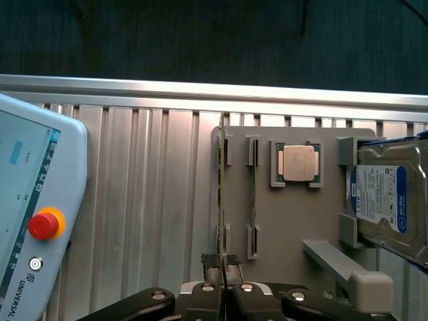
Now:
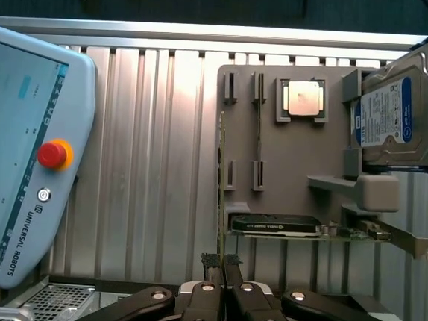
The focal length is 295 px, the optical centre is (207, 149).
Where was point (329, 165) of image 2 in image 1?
[324, 229]
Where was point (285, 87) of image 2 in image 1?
[280, 152]
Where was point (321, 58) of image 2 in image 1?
[316, 118]
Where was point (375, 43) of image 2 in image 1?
[372, 103]
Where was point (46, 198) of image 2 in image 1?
[38, 266]
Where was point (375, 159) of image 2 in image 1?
[370, 235]
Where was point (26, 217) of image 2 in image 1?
[18, 286]
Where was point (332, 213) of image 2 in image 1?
[327, 278]
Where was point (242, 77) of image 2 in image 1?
[237, 140]
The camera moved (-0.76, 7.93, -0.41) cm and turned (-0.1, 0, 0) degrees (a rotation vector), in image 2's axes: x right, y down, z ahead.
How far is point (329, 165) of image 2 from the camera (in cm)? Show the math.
In image 1: (324, 229)
Lens distortion: small
With the camera's turn undone = (324, 229) rotated by (0.1, 0, 0) degrees = (324, 228)
Parallax in y = 228 - 165 = 63 px
Pixels from centre = 228 - 149 = 79 px
Depth = (focal length · move down - pixels from centre · move ahead) / parallax = (295 · 7.93 - 79 · (-0.41)) / 63 = (2339.35 - (-32.39)) / 63 = 2371.74 / 63 = 37.6 cm
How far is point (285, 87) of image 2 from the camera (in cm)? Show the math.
In image 1: (280, 152)
Lens distortion: small
With the camera's turn undone = (280, 152) rotated by (0.1, 0, 0) degrees = (280, 151)
Parallax in y = 151 - 87 = 64 px
Pixels from centre = 151 - 149 = 2 px
Depth = (focal length · move down - pixels from centre · move ahead) / parallax = (295 · 7.93 - 2 · (-0.41)) / 64 = (2339.35 - (-0.82)) / 64 = 2340.17 / 64 = 36.6 cm
